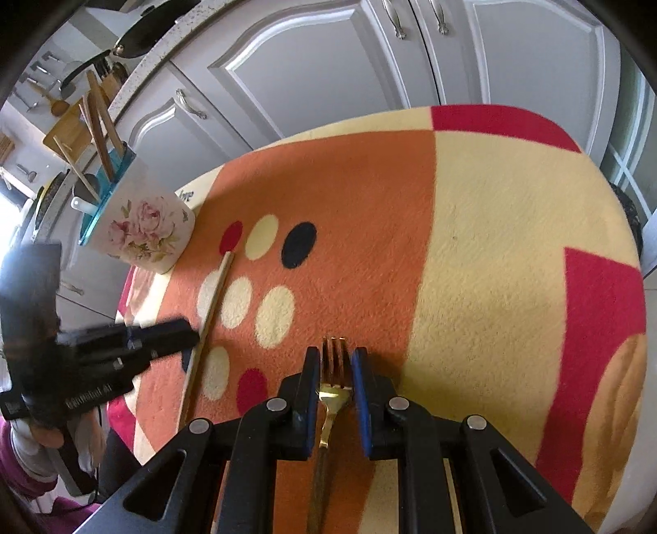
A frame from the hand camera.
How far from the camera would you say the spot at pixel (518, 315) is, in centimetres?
Somewhere near 9.9 centimetres.
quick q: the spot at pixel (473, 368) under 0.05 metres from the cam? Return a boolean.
False
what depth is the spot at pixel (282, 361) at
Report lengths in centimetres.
It's about 14.5 centimetres away.
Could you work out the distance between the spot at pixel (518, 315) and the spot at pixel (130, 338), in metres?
Somewhere around 0.227 metres.
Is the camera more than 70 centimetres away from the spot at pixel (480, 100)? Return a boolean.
False
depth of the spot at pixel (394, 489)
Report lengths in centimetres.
9.3 centimetres from the camera.
